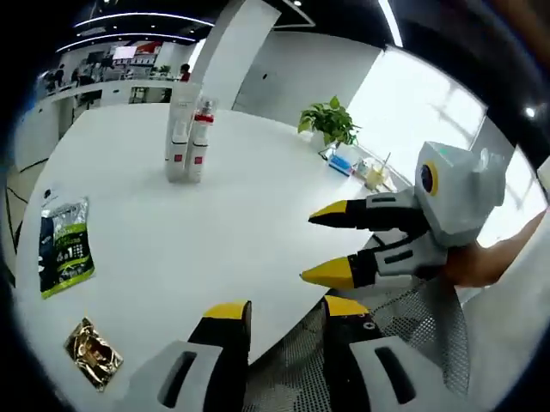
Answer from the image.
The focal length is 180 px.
Prompt: Where along the depth axis is the white table at pixel (215, 232), counting from the camera, in cm? Format: JSON
Response: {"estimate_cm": 26.1}

Prompt: Where along the depth axis is the potted plant at pixel (329, 119), counting from the camera, in cm? Format: JSON
Response: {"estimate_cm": 93.4}

Prompt: Where along the depth axis is the spot at pixel (134, 148), counting from the camera, in cm? Format: JSON
Response: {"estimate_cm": 31.6}

Prompt: Where along the depth axis is the spot at pixel (265, 352), counting from the camera, in cm? Format: JSON
Response: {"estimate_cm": 15.9}

Prompt: Where along the depth axis is the spot at pixel (404, 96), counting from the camera, in cm? Format: JSON
Response: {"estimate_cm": 157.4}

